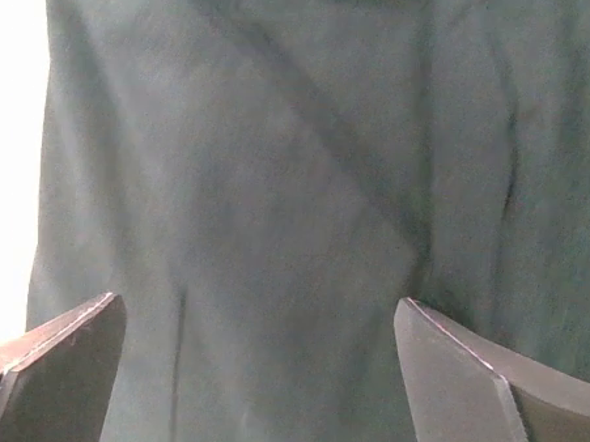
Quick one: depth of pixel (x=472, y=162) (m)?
about 0.15 meters
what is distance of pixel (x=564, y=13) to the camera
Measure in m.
about 0.14 meters
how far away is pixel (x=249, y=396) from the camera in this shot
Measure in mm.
about 177 millimeters
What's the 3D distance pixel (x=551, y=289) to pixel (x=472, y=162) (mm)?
about 40 millimeters
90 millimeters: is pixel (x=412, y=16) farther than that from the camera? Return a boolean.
true
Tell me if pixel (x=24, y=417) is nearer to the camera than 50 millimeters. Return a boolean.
false
